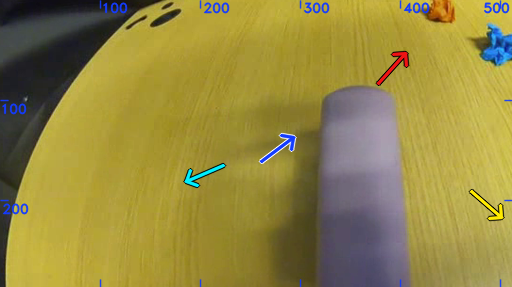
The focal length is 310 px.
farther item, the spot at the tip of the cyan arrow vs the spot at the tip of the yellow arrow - The spot at the tip of the cyan arrow.
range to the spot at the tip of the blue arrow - 204 mm.
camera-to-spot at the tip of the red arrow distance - 227 mm.
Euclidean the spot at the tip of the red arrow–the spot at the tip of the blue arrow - 132 mm.
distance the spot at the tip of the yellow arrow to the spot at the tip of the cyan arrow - 207 mm.
